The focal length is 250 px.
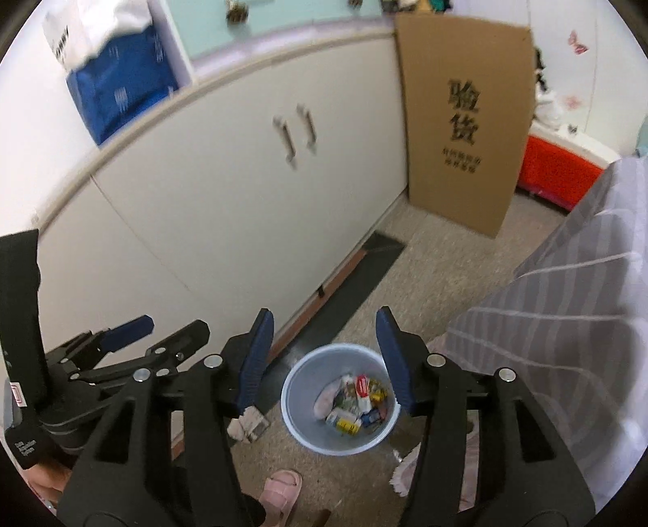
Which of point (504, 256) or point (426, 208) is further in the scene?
point (426, 208)

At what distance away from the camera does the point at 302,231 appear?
0.67m

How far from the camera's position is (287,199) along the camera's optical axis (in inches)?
22.59

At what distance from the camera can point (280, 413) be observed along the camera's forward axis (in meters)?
0.69

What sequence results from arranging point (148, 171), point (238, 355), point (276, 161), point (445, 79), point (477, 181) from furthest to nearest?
point (477, 181)
point (445, 79)
point (276, 161)
point (148, 171)
point (238, 355)

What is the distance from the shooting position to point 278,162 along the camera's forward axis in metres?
0.50

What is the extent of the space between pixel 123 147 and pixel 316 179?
459 mm

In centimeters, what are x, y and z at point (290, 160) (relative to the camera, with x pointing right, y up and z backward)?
(-7.5, 22.8, -52.3)

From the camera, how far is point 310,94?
0.47m

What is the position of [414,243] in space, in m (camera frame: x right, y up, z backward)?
(0.363, 0.076, -0.960)

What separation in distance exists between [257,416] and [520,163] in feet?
3.88

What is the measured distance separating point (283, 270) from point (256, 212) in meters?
0.20

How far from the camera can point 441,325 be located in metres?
0.74

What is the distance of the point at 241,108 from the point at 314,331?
0.70m

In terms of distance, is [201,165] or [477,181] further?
[477,181]

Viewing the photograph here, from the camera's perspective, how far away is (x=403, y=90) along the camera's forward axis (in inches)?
28.08

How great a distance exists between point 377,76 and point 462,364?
0.76 m

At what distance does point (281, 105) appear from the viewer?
1.422ft

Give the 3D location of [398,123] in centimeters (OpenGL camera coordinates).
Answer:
(27.0, 50.3, -78.3)

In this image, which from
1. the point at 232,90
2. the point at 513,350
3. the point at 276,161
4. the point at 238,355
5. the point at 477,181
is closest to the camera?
the point at 238,355

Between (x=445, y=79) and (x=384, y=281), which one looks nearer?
(x=445, y=79)

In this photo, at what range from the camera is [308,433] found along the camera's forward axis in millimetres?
470

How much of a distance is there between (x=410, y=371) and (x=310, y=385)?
0.58 metres
